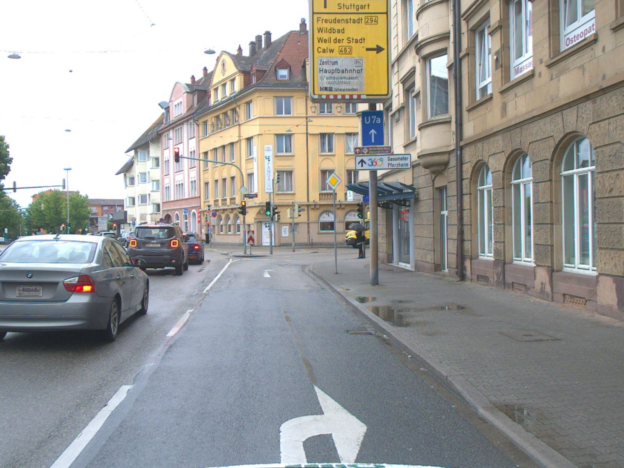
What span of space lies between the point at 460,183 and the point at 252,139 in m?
43.7

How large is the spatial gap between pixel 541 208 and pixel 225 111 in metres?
54.4

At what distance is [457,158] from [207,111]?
53.4 meters

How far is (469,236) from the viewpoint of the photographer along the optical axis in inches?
652

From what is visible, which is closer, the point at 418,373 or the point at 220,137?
the point at 418,373

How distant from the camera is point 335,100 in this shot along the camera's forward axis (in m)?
16.1

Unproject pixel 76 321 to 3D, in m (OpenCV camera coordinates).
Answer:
(-2.85, 1.01, 7.57)

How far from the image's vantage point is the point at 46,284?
7.58m

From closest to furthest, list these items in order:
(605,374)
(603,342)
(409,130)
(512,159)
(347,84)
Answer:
(605,374) → (603,342) → (512,159) → (347,84) → (409,130)

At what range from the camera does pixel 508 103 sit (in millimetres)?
13867

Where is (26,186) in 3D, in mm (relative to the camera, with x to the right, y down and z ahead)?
(-24580, -3876, 53784)

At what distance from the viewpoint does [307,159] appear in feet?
188

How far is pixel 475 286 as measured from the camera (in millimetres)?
15520

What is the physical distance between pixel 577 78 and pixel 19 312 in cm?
941

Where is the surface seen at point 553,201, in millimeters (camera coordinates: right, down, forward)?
(4511, -582, 11834)

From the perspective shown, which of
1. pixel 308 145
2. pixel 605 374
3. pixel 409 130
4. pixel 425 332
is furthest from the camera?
pixel 308 145

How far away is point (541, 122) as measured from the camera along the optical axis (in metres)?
12.3

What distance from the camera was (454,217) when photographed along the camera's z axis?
17.8m

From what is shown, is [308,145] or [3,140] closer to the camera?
[3,140]

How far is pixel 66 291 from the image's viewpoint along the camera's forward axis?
764 cm

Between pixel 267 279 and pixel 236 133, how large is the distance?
42.9 meters

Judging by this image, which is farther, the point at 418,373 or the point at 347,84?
the point at 347,84

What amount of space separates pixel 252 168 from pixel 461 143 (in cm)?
4310
